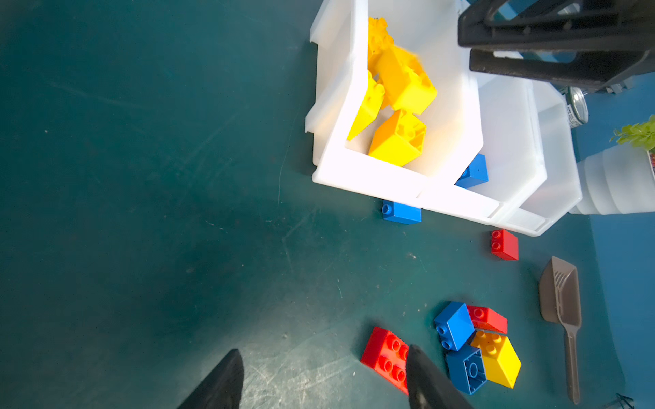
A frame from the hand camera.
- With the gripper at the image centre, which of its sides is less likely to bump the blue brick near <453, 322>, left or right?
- Left
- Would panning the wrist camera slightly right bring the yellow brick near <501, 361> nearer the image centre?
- Yes
